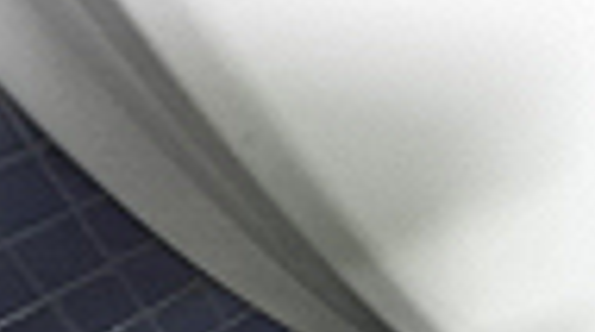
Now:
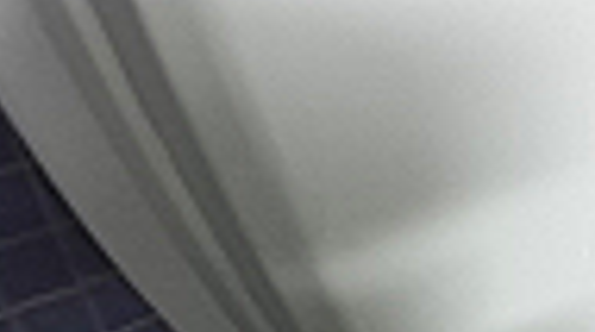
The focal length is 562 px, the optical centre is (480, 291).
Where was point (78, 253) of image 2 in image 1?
[103, 233]
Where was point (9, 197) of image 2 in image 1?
[24, 185]
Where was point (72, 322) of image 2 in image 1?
[111, 302]
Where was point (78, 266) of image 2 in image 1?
[105, 246]
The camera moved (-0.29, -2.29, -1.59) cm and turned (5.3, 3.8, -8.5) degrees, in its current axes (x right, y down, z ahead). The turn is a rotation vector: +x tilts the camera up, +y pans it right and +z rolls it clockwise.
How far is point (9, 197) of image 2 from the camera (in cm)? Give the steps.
Match in image 1: (24, 185)
Lens distortion: small
Corrected for the turn = (24, 185) rotated by (-5.3, -3.8, 8.5) degrees = (-13, 162)
Shift in y = 162 − 197 = -35 px
Pixels from centre = 162 − 291 = -129 px
Depth = (focal length × move down − pixels from centre × move ahead) ÷ shift = (562 × (-2.29) − (-129) × (-1.59)) ÷ (-35) = (-1286.98 − 205.11) ÷ (-35) = -1492.09 ÷ (-35) = 42.6 cm
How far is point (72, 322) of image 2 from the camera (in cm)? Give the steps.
Match in image 1: (111, 302)
Lens distortion: small
Corrected for the turn = (111, 302) rotated by (-5.3, -3.8, 8.5) degrees = (53, 295)
Shift in y = 295 − 322 = -27 px
Pixels from centre = 295 − 291 = 4 px
Depth = (focal length × move down − pixels from centre × move ahead) ÷ shift = (562 × (-2.29) − 4 × (-1.59)) ÷ (-27) = (-1286.98 − (-6.36)) ÷ (-27) = -1280.62 ÷ (-27) = 47.4 cm
